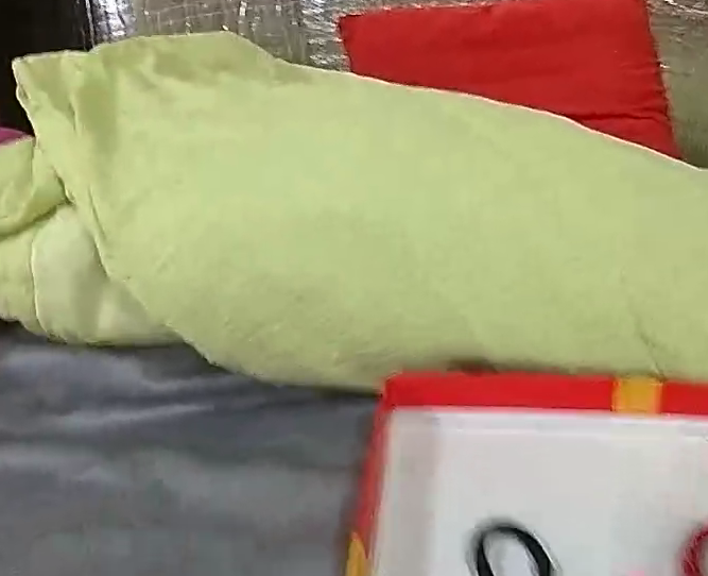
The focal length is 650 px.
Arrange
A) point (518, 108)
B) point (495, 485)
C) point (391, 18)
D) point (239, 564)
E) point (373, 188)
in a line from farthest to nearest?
point (391, 18)
point (518, 108)
point (373, 188)
point (495, 485)
point (239, 564)

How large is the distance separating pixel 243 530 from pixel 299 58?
73.9 centimetres

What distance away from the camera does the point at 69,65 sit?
0.43 meters

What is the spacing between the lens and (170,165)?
13.89 inches

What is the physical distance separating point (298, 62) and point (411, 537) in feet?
2.49

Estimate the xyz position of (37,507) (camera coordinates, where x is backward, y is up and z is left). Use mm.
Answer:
(-327, -118, 183)

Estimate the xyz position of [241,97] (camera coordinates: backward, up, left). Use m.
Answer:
(-0.403, 0.125, 0.068)

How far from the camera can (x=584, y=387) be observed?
0.33 m

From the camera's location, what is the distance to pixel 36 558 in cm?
29.0

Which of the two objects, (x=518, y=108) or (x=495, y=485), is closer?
(x=495, y=485)

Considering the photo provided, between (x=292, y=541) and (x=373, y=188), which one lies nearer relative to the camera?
(x=292, y=541)

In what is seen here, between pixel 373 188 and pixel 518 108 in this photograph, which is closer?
pixel 373 188

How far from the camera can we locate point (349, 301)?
1.098 ft

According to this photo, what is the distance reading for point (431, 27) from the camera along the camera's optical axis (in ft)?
2.66

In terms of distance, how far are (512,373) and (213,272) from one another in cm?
16.6

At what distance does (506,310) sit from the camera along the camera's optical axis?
12.89 inches

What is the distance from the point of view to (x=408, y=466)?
1.048ft

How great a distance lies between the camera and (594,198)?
0.33 m

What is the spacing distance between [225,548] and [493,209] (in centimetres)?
21.4

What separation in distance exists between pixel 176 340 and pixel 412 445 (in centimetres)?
15.3

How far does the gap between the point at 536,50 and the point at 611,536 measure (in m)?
0.68

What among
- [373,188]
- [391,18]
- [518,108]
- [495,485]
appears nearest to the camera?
[495,485]

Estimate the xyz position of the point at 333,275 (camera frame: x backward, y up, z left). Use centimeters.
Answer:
(-33.2, 0.6, 1.0)
